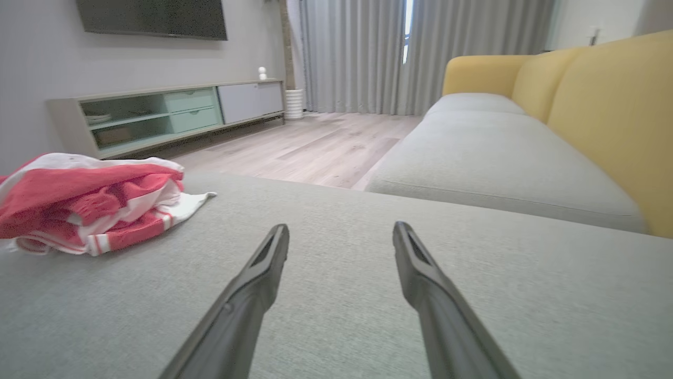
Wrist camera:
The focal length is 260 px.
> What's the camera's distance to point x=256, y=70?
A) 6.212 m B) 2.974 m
B
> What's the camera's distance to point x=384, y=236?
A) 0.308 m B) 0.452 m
A
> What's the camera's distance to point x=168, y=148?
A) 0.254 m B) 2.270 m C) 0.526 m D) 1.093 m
B
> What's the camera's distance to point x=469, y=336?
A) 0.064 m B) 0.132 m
A
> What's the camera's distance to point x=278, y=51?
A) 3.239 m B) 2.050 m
A
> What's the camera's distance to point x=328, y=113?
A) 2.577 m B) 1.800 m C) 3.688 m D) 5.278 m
C
